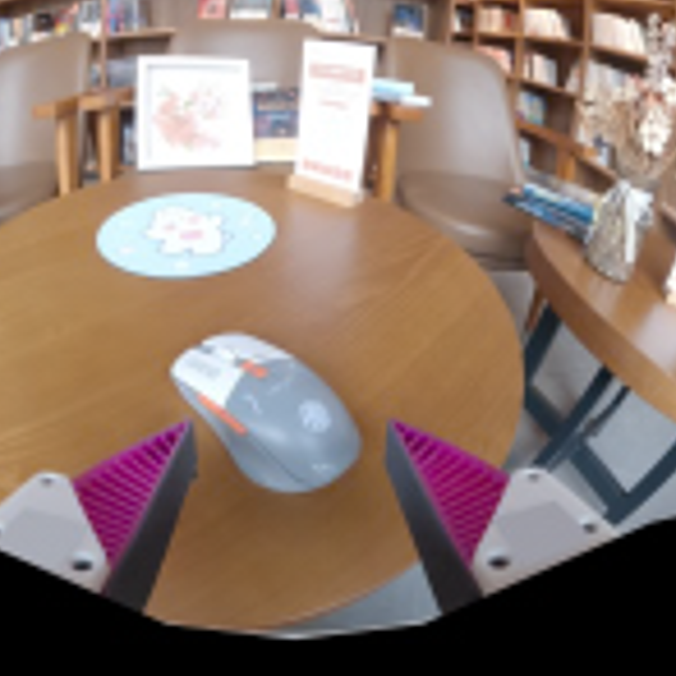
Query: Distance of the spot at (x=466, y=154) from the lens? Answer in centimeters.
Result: 109.9 centimeters
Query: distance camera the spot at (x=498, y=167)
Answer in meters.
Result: 1.130 meters
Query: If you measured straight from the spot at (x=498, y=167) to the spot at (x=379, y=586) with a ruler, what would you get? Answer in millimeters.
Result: 1259 millimeters
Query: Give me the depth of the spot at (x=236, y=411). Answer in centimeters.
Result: 20.7 centimeters
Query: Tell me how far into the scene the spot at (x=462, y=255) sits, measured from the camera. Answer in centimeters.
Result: 44.8 centimeters
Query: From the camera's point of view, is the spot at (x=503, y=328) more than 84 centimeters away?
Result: no
